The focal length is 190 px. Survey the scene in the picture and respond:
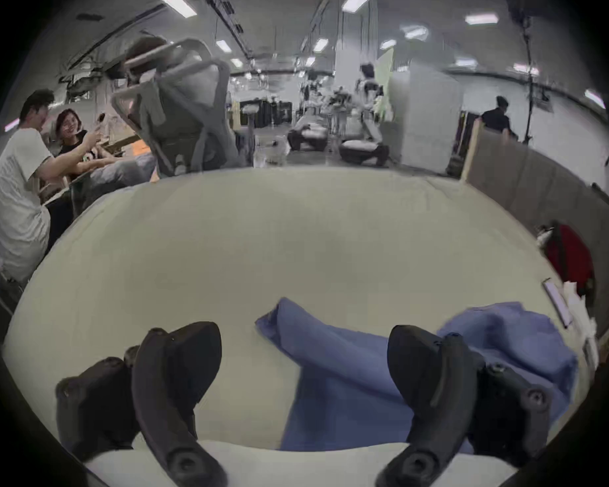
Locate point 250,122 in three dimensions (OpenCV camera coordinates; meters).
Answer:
(-0.298, -0.665, 0.867)

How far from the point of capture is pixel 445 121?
1.895 meters

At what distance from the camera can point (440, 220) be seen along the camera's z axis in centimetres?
40.4

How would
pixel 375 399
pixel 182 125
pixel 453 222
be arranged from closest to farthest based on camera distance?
pixel 375 399 → pixel 453 222 → pixel 182 125

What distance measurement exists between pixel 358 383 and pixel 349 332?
0.060 meters

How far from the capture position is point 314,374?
158 millimetres

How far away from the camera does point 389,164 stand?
8.556ft

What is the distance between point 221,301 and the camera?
0.727ft

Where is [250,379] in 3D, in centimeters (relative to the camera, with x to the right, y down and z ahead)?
(-5.4, 13.5, 15.0)

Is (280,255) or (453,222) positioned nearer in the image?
(280,255)

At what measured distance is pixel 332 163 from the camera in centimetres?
243.1

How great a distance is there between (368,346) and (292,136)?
3361mm

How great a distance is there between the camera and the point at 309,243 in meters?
0.318

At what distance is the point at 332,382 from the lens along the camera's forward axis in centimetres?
15.0

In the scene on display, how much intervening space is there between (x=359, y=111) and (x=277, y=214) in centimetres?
277.3

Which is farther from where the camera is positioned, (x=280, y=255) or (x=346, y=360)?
(x=280, y=255)

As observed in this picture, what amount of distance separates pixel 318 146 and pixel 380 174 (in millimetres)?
2747

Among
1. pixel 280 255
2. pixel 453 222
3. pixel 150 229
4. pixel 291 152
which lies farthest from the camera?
pixel 291 152

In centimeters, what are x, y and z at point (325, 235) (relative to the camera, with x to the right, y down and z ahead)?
(3.8, -1.4, 33.5)

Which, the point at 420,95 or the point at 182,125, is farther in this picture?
the point at 420,95

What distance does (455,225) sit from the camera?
1.281 ft

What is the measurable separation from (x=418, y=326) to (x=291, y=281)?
179 millimetres

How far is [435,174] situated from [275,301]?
3360 millimetres
